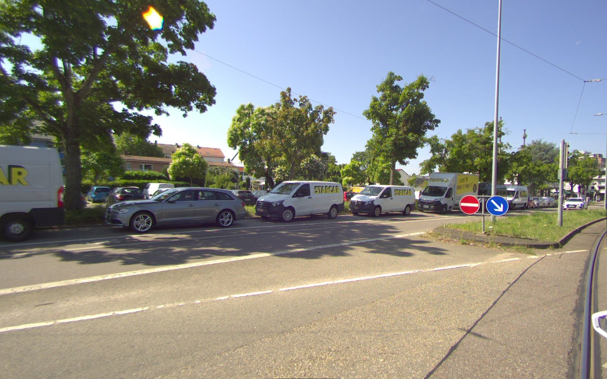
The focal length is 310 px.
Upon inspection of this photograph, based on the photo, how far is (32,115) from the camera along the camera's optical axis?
1280 cm

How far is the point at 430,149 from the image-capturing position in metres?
29.6

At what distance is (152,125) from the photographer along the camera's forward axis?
46.0 feet

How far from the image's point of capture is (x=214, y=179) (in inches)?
1974

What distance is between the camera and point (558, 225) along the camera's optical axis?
13.2 meters

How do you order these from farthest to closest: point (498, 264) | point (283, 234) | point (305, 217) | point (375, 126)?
point (375, 126) > point (305, 217) > point (283, 234) > point (498, 264)

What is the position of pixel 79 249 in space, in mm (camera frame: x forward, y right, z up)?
(7042, -5113, -1264)

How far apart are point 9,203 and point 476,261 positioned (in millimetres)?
11658

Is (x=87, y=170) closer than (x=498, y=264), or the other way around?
(x=498, y=264)

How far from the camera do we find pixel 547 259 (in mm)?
7205

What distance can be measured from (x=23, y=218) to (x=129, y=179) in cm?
3347

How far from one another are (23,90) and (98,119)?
7.21ft

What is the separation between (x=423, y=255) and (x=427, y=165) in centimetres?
2437

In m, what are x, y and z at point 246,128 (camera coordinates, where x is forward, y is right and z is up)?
(42.21, -8.00, 8.30)

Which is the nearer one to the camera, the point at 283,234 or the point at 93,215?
the point at 283,234

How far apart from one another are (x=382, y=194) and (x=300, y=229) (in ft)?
30.3

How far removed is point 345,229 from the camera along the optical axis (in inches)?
449

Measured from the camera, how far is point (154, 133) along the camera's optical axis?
14.4 meters

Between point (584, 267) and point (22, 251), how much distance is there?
12.2 metres

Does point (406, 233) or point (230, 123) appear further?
point (230, 123)

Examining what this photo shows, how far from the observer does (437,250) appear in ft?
26.1

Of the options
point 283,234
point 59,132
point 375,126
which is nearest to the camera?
point 283,234

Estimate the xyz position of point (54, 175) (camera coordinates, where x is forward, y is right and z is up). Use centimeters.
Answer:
(866, -699, 44)
